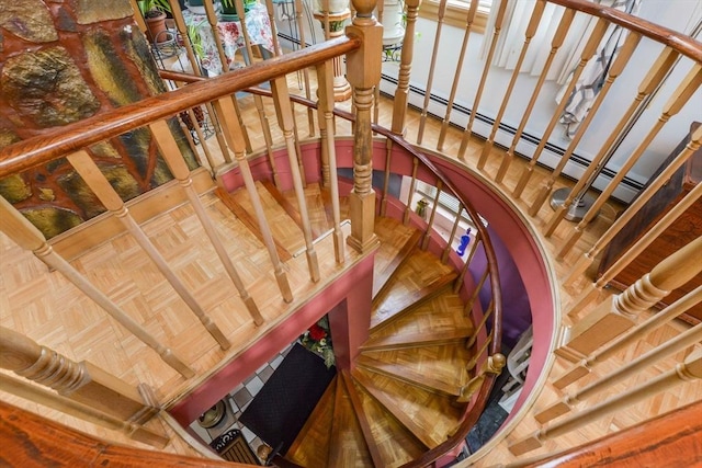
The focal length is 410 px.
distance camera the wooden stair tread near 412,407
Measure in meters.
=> 2.740
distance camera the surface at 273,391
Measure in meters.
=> 3.590
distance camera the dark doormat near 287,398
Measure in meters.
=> 3.512
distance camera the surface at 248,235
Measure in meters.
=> 1.932
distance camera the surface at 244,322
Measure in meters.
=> 1.624
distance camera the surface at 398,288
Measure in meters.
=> 2.924
